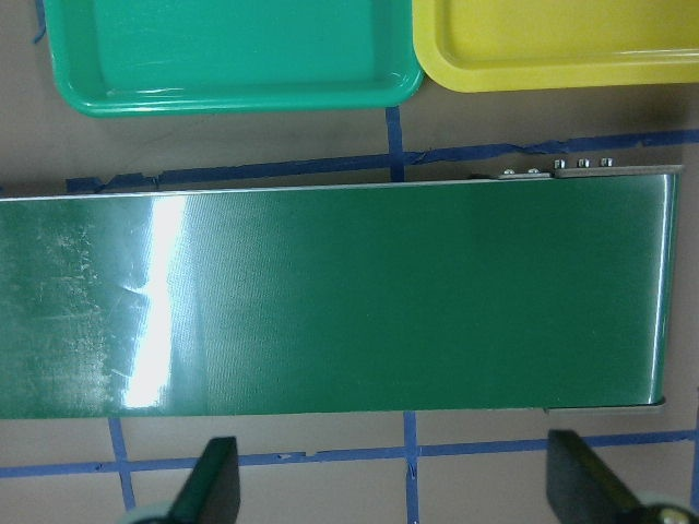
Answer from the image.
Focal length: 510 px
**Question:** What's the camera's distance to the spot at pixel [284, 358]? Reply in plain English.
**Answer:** I'd say 33.4 cm.

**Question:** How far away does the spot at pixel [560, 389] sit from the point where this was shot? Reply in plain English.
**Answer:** 33.3 cm or so.

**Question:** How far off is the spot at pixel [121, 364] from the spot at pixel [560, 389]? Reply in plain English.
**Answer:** Just about 29.0 cm.

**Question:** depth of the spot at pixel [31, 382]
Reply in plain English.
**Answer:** I'd estimate 34.2 cm.

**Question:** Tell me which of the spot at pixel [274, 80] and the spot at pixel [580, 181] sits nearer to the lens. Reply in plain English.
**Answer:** The spot at pixel [580, 181] is in front.

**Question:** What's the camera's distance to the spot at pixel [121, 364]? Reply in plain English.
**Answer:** About 33.7 cm.

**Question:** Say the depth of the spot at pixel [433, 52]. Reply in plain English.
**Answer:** It's roughly 32.9 cm from the lens.

